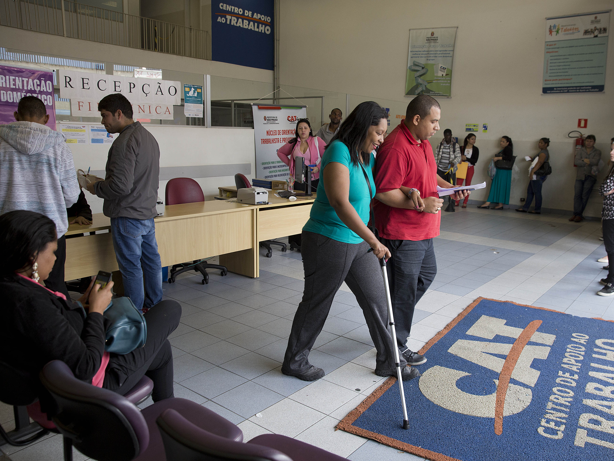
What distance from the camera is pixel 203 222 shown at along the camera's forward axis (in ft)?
14.5

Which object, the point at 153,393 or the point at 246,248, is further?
the point at 246,248

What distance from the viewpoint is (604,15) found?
8.71m

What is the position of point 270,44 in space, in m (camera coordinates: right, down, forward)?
(-1.03, -5.31, 13.40)

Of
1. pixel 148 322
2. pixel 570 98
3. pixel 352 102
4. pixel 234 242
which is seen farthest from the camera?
pixel 352 102

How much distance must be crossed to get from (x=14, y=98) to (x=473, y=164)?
872cm

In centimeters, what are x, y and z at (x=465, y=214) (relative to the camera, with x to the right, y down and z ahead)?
(326, -32, 958)

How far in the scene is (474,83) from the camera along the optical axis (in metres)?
10.3

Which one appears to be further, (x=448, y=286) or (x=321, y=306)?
(x=448, y=286)

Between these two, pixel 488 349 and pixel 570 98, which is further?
pixel 570 98

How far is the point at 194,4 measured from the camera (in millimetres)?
12360

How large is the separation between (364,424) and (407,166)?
1410 mm

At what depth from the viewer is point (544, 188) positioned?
32.6 ft

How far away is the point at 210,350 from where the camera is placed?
322 centimetres

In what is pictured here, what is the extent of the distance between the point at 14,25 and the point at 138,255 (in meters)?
8.51

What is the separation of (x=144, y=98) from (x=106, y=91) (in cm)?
51

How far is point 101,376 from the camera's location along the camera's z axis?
170 centimetres

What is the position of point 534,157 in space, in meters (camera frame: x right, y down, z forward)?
(4.84, -1.55, 9.85)

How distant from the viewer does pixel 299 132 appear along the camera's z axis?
18.8 feet

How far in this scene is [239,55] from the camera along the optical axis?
40.9 ft

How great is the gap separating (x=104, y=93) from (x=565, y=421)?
18.8ft

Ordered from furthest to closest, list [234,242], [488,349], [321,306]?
[234,242]
[488,349]
[321,306]

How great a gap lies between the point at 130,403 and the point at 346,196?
144 cm
